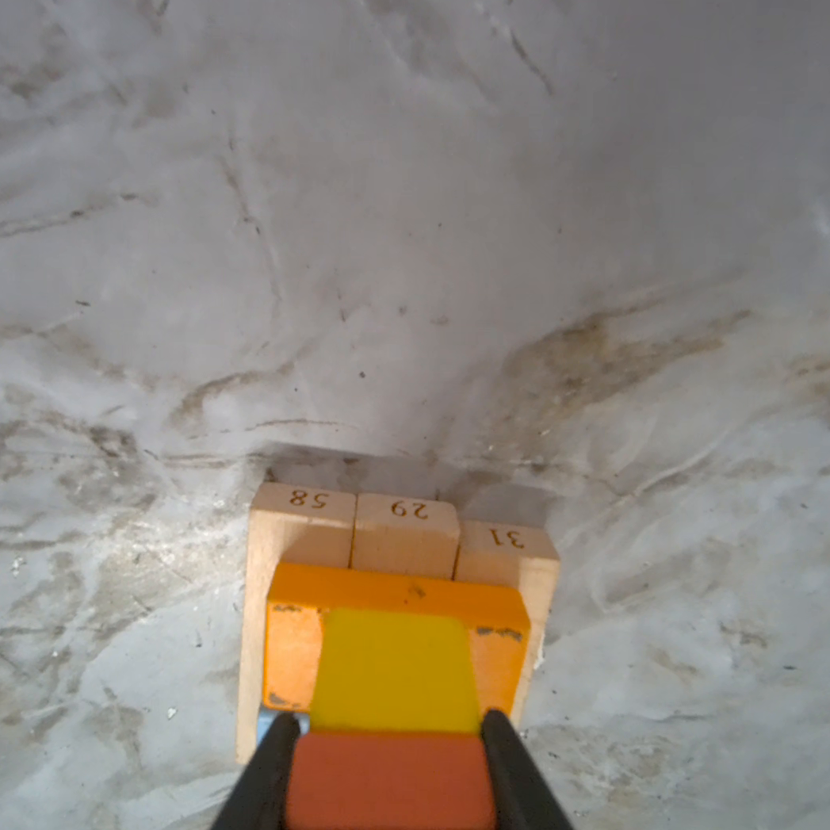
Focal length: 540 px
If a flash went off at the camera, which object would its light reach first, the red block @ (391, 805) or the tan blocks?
The red block.

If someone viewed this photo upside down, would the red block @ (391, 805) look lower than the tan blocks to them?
No.

